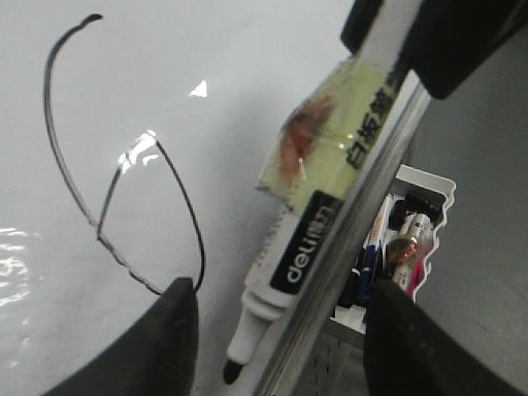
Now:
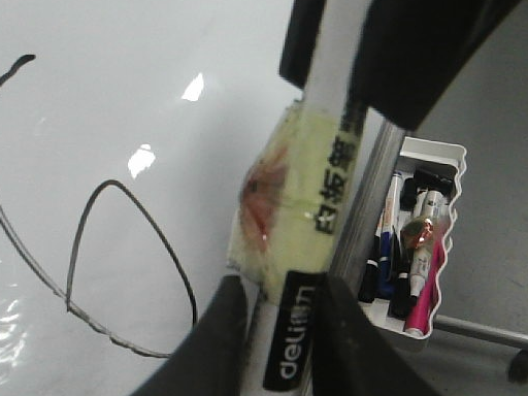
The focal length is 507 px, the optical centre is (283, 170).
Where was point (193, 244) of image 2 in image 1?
[210, 207]
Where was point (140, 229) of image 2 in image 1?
[168, 183]
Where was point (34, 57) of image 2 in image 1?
[102, 17]
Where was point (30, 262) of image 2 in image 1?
[73, 191]
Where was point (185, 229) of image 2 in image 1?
[205, 192]
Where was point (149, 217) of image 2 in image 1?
[176, 174]
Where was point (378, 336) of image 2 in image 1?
on the gripper
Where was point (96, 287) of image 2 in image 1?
[124, 224]
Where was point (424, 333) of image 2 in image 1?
hidden
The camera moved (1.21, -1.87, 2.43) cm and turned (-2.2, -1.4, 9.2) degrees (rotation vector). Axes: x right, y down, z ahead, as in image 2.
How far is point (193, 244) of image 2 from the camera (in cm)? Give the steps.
In image 1: (210, 207)
Lens distortion: small
Without the rotation = (210, 207) rotated by (2.2, 1.4, -9.2) degrees = (228, 198)
Shift in y = 198 - 244 = -46 px
Pixels from centre = 198 - 170 = 28 px
Depth = (focal length × move down - pixels from centre × move ahead) / shift = (507 × (-1.87) - 28 × 2.43) / (-46) = (-948.09 - 68.04) / (-46) = -1016.13 / (-46) = 22.1 cm
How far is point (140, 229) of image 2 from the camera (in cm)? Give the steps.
In image 1: (168, 183)
Lens distortion: small
Without the rotation = (168, 183) rotated by (2.2, 1.4, -9.2) degrees = (183, 181)
Shift in y = 181 - 229 = -48 px
Pixels from centre = 181 - 170 = 11 px
Depth = (focal length × move down - pixels from centre × move ahead) / shift = (507 × (-1.87) - 11 × 2.43) / (-48) = (-948.09 - 26.73) / (-48) = -974.82 / (-48) = 20.3 cm
